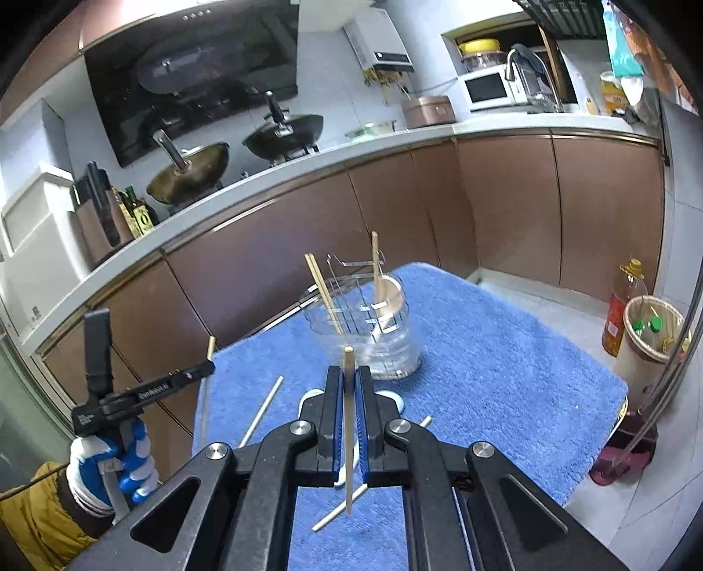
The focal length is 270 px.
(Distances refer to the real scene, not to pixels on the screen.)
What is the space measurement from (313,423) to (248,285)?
0.647 meters

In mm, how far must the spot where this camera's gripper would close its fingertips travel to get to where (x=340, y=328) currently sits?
223

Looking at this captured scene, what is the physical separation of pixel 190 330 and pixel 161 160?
2.692 ft

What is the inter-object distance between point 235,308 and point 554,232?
3.797ft

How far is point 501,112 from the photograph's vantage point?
103.7cm

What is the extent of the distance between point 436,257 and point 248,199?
757 mm

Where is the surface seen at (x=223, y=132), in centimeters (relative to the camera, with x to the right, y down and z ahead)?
(-56.1, -78.5, 94.5)

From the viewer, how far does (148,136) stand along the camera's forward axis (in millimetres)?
709

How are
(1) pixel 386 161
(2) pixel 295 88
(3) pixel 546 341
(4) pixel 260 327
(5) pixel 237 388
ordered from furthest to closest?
(2) pixel 295 88
(1) pixel 386 161
(4) pixel 260 327
(5) pixel 237 388
(3) pixel 546 341

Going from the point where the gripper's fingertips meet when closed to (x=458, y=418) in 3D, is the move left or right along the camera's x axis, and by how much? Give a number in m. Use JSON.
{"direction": "right", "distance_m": 0.132}

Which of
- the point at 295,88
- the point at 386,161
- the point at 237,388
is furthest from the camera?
the point at 295,88

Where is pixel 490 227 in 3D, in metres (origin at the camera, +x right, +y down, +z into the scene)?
(0.651, -0.355, 1.074)

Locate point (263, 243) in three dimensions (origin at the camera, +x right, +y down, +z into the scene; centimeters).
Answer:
(-21.7, -15.9, 66.7)

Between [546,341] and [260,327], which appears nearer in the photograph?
[546,341]

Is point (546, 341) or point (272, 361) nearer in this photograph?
point (546, 341)

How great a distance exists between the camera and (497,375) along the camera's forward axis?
12.28 inches

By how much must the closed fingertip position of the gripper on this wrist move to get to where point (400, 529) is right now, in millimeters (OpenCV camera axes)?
(52, 184, 65)

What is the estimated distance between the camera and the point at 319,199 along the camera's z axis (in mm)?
716

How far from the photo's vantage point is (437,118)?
1164 mm

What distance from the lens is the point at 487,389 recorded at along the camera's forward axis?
0.301 meters

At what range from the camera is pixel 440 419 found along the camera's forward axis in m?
0.293

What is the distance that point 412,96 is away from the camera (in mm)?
1366

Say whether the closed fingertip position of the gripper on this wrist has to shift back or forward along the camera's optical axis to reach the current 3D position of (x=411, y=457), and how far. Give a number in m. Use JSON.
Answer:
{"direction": "back", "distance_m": 0.063}

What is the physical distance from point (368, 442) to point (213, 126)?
4.388 ft

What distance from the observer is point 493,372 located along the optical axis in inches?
12.57

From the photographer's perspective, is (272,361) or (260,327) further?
(260,327)

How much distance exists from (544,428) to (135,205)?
4.079 feet
